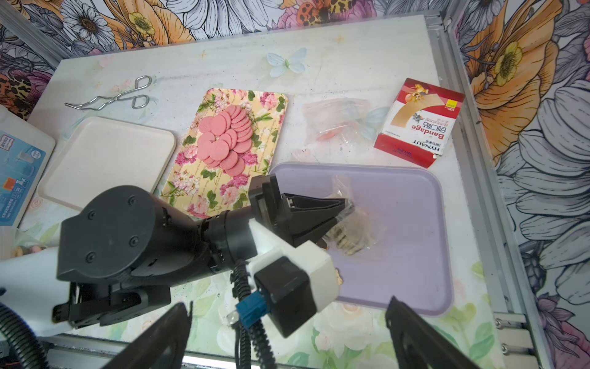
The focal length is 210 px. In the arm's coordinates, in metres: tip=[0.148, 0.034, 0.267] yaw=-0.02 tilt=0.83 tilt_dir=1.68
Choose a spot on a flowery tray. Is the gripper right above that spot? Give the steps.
Flowery tray: at (201, 191)
Where the gripper would land: (296, 304)
Gap right in the picture: about -0.221 m
Gap up in the picture: about 0.163 m
Picture right, in the arm's axes = (cos(yaw), sin(yaw)) = (cos(-0.02), sin(-0.02)) = (1.000, -0.020)
Picture up, in the arm's axes = (-sin(yaw), cos(yaw)) = (0.020, 1.000)
Move = gap right * picture right + gap up * picture up = -0.221 * (1.000, -0.020) + 0.163 * (0.020, 1.000) = (-0.218, 0.167) m
Target = tip + move = (0.148, 0.034) + (-0.218, 0.167) = (-0.070, 0.201) m
Length of the move = sqrt((-0.218)^2 + 0.167^2) = 0.275 m
Lined up (within 0.02 m)? 0.275 >= 0.02, so no
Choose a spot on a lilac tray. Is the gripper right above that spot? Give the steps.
Lilac tray: at (404, 268)
Where the gripper would land: (296, 304)
Gap right in the picture: about 0.145 m
Gap up in the picture: about 0.025 m
Picture right, in the arm's axes = (cos(yaw), sin(yaw)) = (cos(-0.02), sin(-0.02)) = (1.000, -0.020)
Picture up, in the arm's axes = (-sin(yaw), cos(yaw)) = (0.020, 1.000)
Move = gap right * picture right + gap up * picture up = 0.145 * (1.000, -0.020) + 0.025 * (0.020, 1.000) = (0.145, 0.022) m
Target = tip + move = (0.148, 0.034) + (0.145, 0.022) = (0.293, 0.056) m
Length of the move = sqrt(0.145^2 + 0.022^2) = 0.147 m
Lined up (within 0.02 m)? 0.147 >= 0.02, so no
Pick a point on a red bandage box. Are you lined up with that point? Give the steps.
Red bandage box: at (425, 109)
Where the gripper would land: (296, 304)
Gap right in the picture: about 0.212 m
Gap up in the picture: about 0.276 m
Picture right, in the arm's axes = (cos(yaw), sin(yaw)) = (cos(-0.02), sin(-0.02)) = (1.000, -0.020)
Picture up, in the arm's axes = (-sin(yaw), cos(yaw)) = (0.020, 1.000)
Move = gap right * picture right + gap up * picture up = 0.212 * (1.000, -0.020) + 0.276 * (0.020, 1.000) = (0.218, 0.272) m
Target = tip + move = (0.148, 0.034) + (0.218, 0.272) = (0.366, 0.306) m
Length of the move = sqrt(0.218^2 + 0.272^2) = 0.349 m
Lined up (within 0.02 m)? 0.349 >= 0.02, so no
